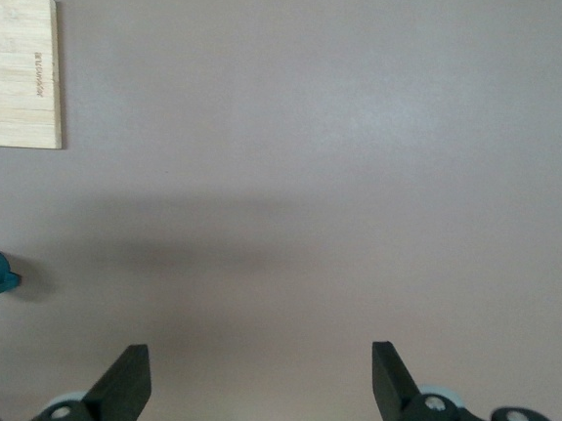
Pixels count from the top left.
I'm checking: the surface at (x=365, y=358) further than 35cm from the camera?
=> Yep.
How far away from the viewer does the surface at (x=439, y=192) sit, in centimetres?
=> 61.6cm.
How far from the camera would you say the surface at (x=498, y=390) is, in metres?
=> 0.662m.
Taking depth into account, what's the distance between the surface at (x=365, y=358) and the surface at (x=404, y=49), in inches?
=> 20.8in.
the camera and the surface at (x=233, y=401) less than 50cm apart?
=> Nope.
